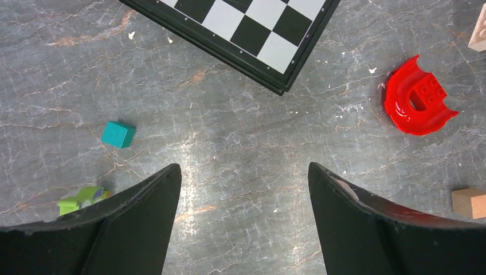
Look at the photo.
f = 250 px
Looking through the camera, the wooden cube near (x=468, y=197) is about 32.1 cm away.
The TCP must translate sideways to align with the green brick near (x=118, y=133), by 14.5 cm to the left.
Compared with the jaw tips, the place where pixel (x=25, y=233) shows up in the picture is lower.
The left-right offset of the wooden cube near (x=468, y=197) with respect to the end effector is 29.2 cm to the right.
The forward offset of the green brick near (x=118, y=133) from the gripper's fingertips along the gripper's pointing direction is 10.6 cm.
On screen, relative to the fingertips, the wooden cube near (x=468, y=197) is lower.
